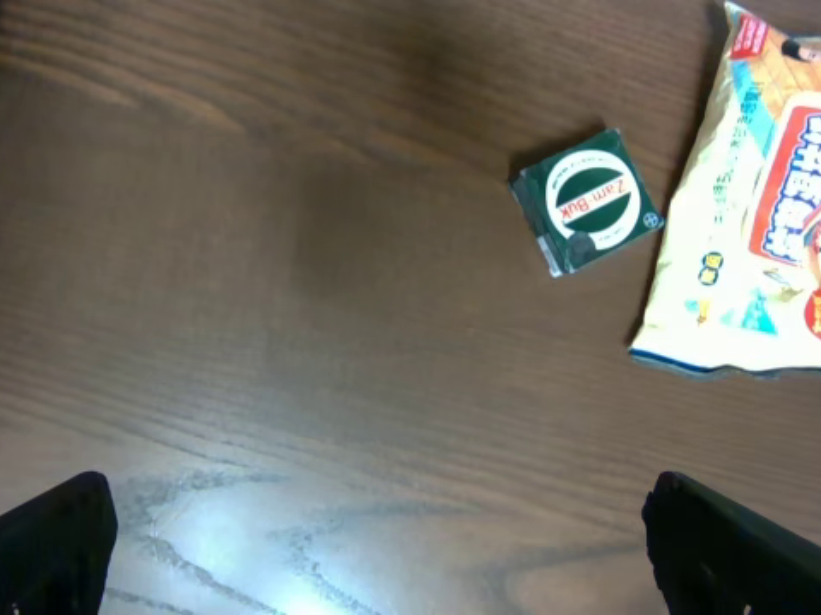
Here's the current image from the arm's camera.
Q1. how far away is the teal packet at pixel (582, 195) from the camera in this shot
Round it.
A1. 30 cm

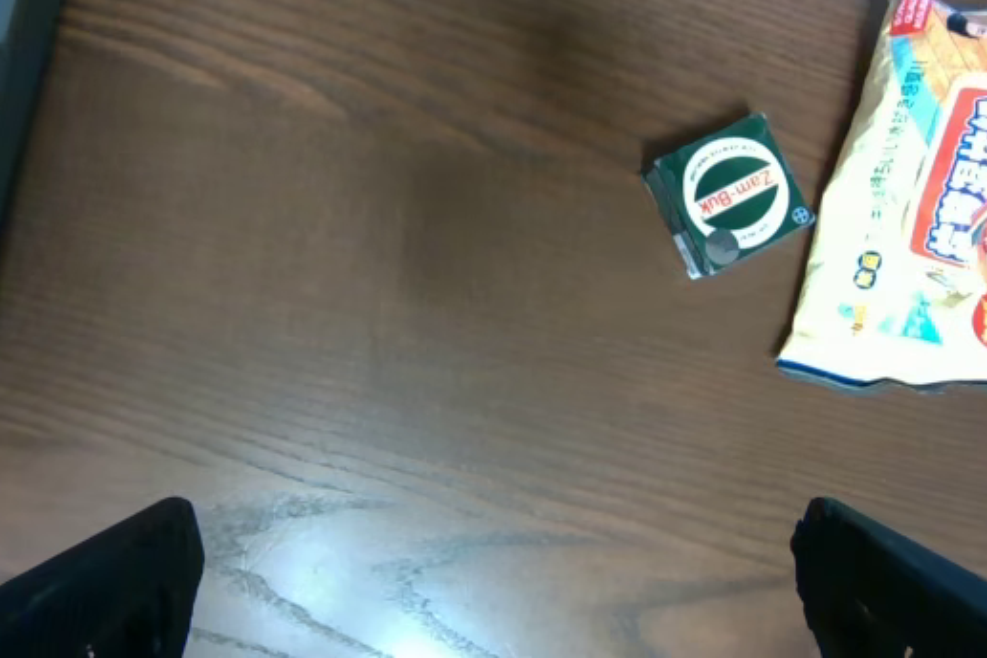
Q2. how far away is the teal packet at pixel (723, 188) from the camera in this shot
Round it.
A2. 30 cm

